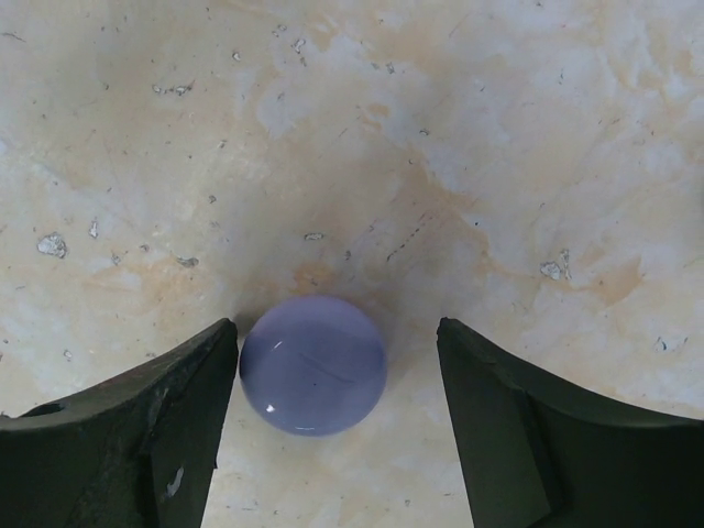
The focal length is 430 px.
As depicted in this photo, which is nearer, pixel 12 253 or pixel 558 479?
pixel 558 479

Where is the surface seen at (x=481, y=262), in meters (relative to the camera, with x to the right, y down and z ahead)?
(0.045, -0.002, 0.151)

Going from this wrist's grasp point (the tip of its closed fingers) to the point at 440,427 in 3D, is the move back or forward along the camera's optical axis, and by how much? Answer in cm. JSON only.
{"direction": "forward", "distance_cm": 1.9}

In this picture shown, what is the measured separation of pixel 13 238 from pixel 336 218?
4.09 inches

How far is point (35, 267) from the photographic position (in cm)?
14.0

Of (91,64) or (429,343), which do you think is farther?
(429,343)

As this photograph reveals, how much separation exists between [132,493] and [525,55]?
0.15 metres

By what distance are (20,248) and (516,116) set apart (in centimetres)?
16.6

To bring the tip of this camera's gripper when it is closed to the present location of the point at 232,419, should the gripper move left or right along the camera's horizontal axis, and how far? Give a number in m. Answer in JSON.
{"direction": "left", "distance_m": 0.041}

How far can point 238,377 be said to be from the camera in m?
0.16

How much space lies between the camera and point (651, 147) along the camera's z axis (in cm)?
14.4

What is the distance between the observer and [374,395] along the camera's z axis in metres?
0.14

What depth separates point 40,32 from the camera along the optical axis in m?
0.12

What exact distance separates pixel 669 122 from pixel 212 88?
0.15m

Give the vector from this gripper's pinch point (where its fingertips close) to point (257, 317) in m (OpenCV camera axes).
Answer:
(-0.029, -0.003, 0.002)

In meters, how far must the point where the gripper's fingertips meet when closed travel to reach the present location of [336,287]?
0.01

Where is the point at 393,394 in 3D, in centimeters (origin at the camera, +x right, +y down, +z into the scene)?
(1.6, 4.8, 16.3)

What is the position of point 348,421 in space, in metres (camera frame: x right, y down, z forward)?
(-0.001, 0.051, 0.143)

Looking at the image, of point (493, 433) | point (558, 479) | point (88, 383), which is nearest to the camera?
point (558, 479)

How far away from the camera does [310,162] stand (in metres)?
0.14

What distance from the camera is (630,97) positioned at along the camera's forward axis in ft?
0.46

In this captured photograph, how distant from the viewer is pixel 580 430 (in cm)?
6.0

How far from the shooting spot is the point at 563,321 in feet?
0.52

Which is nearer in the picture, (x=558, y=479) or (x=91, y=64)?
(x=558, y=479)

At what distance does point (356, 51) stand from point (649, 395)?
0.563 feet

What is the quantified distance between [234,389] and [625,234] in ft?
0.50

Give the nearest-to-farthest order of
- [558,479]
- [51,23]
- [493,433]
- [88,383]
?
[558,479]
[493,433]
[51,23]
[88,383]
